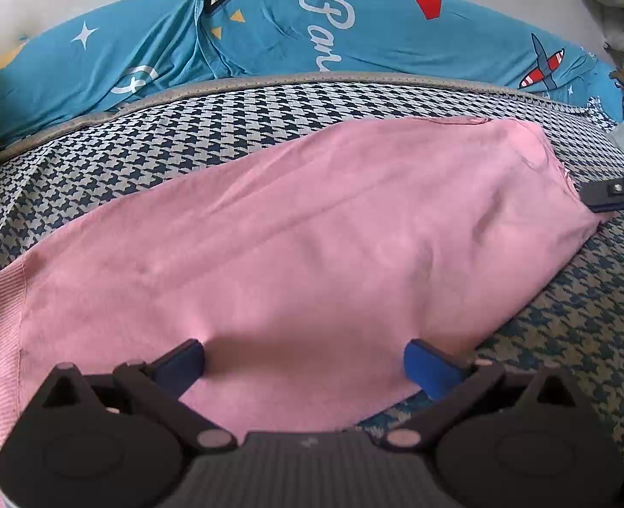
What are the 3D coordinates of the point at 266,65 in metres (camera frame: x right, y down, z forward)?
(-0.062, -0.262, 0.390)

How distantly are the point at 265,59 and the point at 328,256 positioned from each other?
346 millimetres

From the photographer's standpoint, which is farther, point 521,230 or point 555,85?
point 555,85

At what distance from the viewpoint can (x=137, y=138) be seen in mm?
293

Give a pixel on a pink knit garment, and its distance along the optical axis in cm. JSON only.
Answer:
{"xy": [284, 247], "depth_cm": 18.7}

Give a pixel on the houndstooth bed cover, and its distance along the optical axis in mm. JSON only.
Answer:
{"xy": [164, 143], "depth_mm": 282}

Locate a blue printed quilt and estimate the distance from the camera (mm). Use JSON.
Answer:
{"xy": [301, 36], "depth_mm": 378}

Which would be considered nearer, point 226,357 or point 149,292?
point 226,357

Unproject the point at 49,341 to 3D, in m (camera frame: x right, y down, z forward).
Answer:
(-0.154, 0.049, 0.137)

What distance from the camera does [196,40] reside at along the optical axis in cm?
34.5

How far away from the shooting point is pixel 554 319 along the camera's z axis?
0.160 meters

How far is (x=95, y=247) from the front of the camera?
0.182 meters

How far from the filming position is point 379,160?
0.233 m

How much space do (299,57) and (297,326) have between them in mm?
395

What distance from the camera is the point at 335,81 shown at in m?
0.398

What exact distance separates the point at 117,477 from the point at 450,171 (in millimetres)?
262

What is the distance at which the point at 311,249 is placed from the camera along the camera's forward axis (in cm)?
18.6

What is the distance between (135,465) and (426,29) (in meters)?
0.573

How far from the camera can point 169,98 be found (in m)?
0.362

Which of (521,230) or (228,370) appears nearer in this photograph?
(228,370)
